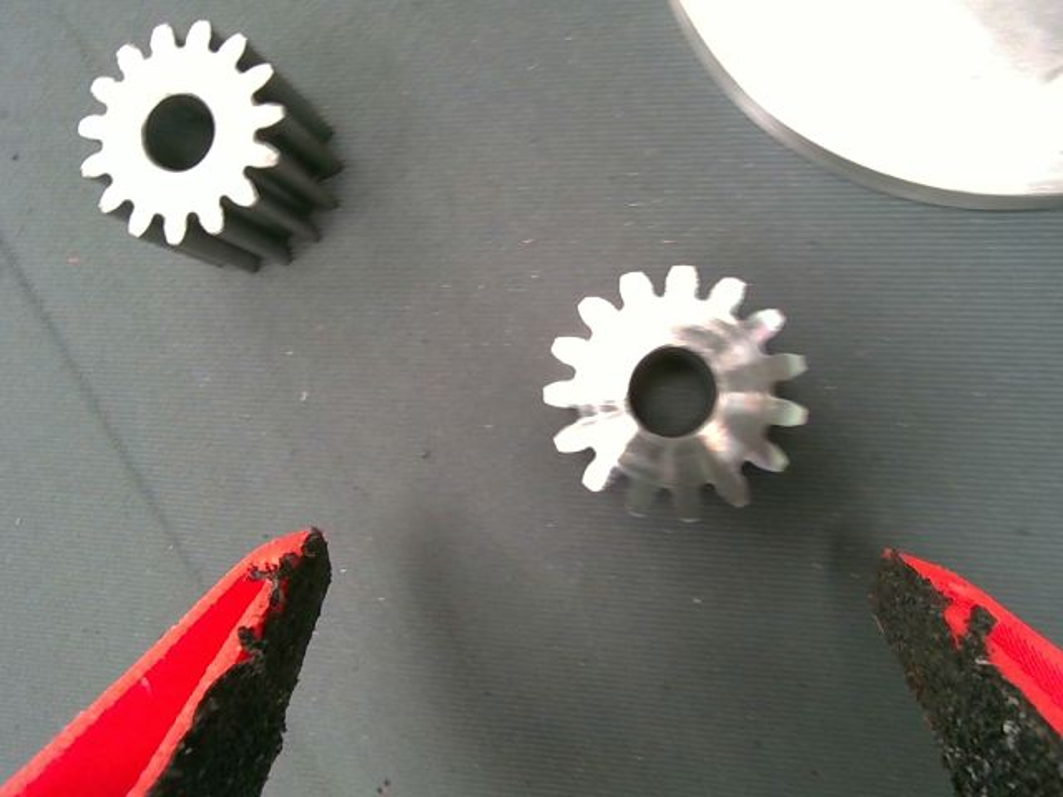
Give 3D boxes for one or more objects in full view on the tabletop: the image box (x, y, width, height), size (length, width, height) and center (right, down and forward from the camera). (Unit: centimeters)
- silver metal gear: [78, 20, 262, 251], [4.0, 3.8, 2.6], [-6.1, -4.7, 12.9] cm

